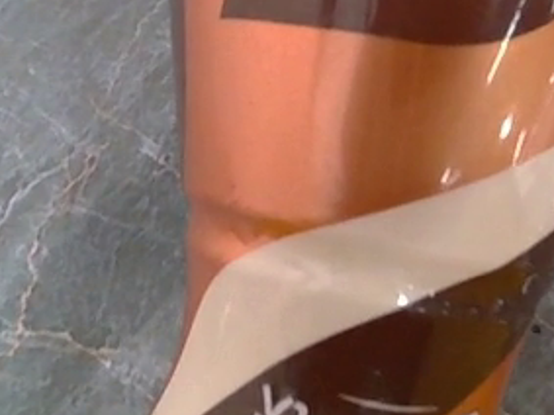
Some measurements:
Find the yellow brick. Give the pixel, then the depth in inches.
I can't find the yellow brick in this picture.
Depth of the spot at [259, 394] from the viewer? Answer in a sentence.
From where the picture was taken, the spot at [259, 394] is about 2.7 inches away.
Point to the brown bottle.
[408, 136]
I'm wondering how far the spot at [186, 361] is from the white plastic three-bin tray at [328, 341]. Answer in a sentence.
No white plastic three-bin tray in view, so I can't say.
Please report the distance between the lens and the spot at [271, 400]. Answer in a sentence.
Along the camera's viewing axis, the spot at [271, 400] is 2.7 inches out.
